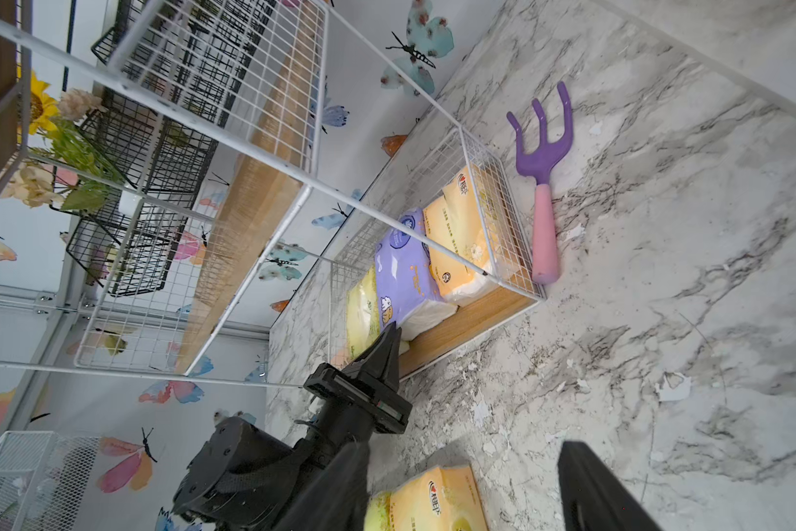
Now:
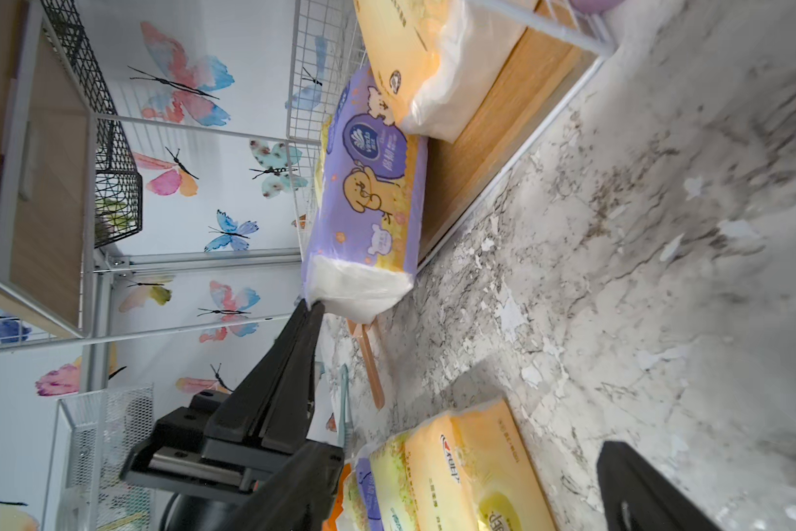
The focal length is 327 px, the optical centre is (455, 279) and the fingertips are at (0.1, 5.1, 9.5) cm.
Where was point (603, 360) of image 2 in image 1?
[529, 438]
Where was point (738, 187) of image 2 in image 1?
[583, 367]
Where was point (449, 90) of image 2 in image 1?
[474, 292]
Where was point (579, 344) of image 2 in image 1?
[518, 429]
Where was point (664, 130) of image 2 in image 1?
[561, 338]
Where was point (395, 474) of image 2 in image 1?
[378, 521]
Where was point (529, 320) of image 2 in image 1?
[492, 414]
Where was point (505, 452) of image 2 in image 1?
[469, 496]
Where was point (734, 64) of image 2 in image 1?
[583, 323]
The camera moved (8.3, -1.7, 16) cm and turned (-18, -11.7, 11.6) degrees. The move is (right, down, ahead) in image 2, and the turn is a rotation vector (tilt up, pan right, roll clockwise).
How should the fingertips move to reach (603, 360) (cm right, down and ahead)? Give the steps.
Match in image 1: (529, 438)
Lens distortion: small, but non-square pixels can throw off triangulation
Estimated depth ≈ 15.4 cm
Right of the camera ≈ 7.0 cm
Down from the camera ≈ 3.6 cm
From the fingertips = (right, down, depth) − fingertips = (7.0, 3.6, 15.4) − (0.1, 5.1, 9.5) = (6.9, -1.5, 5.9) cm
If I closed now, would that point be between the fingertips? no
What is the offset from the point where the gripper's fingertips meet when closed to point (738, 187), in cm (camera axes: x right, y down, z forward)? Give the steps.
Match in image 1: (583, 367)
Lens distortion: small
With the camera's turn undone = (583, 367) rotated by (18, 11.7, -11.6) degrees = (670, 229)
Shift in x = 670 − 738 = -68 px
Pixels from centre = 670 − 455 = 215 px
Depth = (focal length × move right − pixels from centre × move ahead) / shift = (327 × 8.3 − 215 × 16) / (-68) = (2714.1 − 3440) / (-68) = -725.9 / (-68) = 10.7 cm
Right of the camera ≈ 9.3 cm
Down from the camera ≈ -2.8 cm
From the fingertips = (right, down, depth) − fingertips = (9.3, -2.8, 10.7) − (0.1, 5.1, 9.5) = (9.2, -7.9, 1.2) cm
If I closed now, would that point be between the fingertips? no
